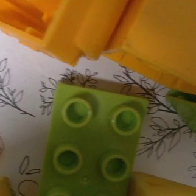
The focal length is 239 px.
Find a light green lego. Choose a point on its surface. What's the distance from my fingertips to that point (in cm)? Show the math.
Where the fingertips would meet: at (66, 184), depth ≈ 9.3 cm
Light green lego: at (89, 170), depth ≈ 8.0 cm
Forward = object depth − fingertip depth = 8.0 − 9.3 = -1.3 cm
Right of the fingertips ≈ 0.8 cm
Down from the fingertips ≈ -1.0 cm
Straight-line distance = √(forward² + right² + down²) = √((-1.3)² + 0.8² + (-1.0)²) = 1.8 cm
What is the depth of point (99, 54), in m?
0.063
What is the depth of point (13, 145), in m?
0.090
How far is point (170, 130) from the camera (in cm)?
9.1
